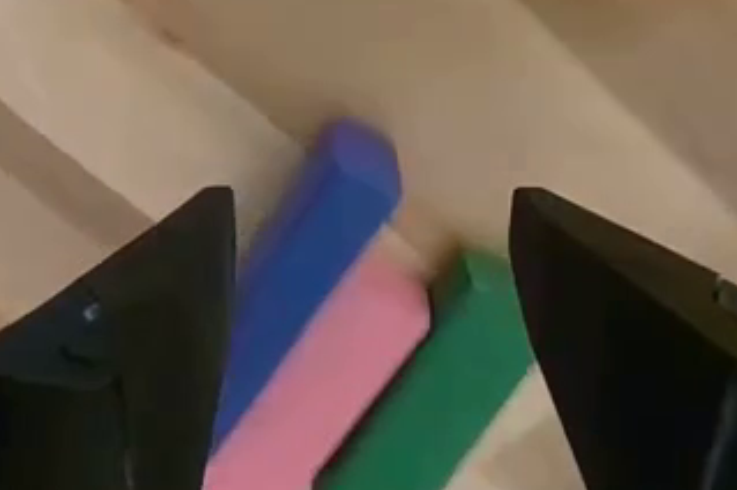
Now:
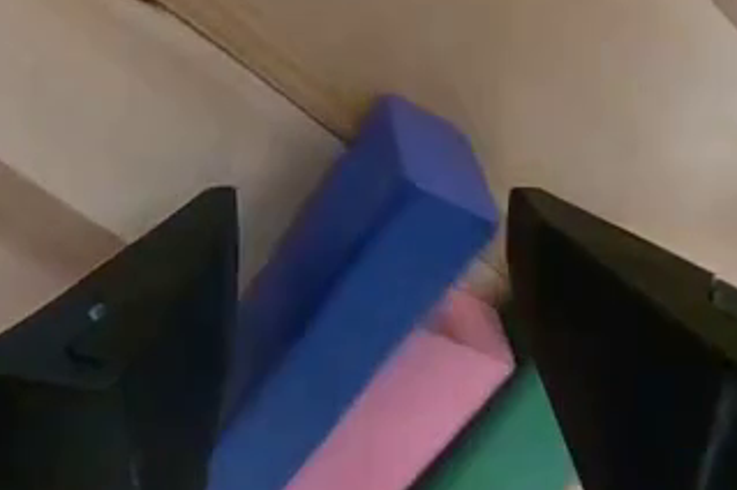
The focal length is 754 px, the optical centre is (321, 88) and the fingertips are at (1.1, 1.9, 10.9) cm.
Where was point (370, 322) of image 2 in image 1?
[311, 266]
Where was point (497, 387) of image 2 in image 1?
[418, 342]
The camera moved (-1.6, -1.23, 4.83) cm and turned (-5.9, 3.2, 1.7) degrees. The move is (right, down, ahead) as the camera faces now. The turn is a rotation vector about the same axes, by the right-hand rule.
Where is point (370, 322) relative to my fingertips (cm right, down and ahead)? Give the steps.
Same point in image 1: (311, 266)
Lens distortion: small
Corrected for the turn = (311, 266) rotated by (5.9, -3.2, -1.7) degrees = (273, 187)
Parallax in y = 187 - 322 = -135 px
Pixels from centre = 187 - 88 = 99 px
Depth = (focal length * move down - pixels from centre * move ahead) / parallax = (754 * (-1.23) - 99 * 4.83) / (-135) = (-927.42 - 478.17) / (-135) = -1405.59 / (-135) = 10.4 cm
Right of the camera = (x - centre x) * depth / focal length = (370 - 321) * 10.4 / 754 = 0.7 cm
Down from the camera = (y - centre y) * depth / focal length = (322 - 88) * 10.4 / 754 = 3.2 cm
From the fingertips = (right, down, depth) - fingertips = (0.7, 3.2, 10.4) - (1.1, 1.9, 10.9) = (-0.4, 1.3, -0.5) cm
Between the fingers? maybe
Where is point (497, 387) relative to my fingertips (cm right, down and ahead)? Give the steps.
Same point in image 1: (418, 342)
Lens distortion: small
Corrected for the turn = (418, 342) rotated by (5.9, -3.2, -1.7) degrees = (379, 255)
Parallax in y = 255 - 387 = -132 px
Pixels from centre = 255 - 88 = 167 px
Depth = (focal length * move down - pixels from centre * move ahead) / parallax = (754 * (-1.23) - 167 * 4.83) / (-132) = (-927.42 - 806.61) / (-132) = -1734.03 / (-132) = 13.1 cm
Right of the camera = (x - centre x) * depth / focal length = (497 - 321) * 13.1 / 754 = 3.1 cm
Down from the camera = (y - centre y) * depth / focal length = (387 - 88) * 13.1 / 754 = 5.2 cm
From the fingertips = (right, down, depth) - fingertips = (3.1, 5.2, 13.1) - (1.1, 1.9, 10.9) = (2.0, 3.3, 2.2) cm
Between the fingers? no
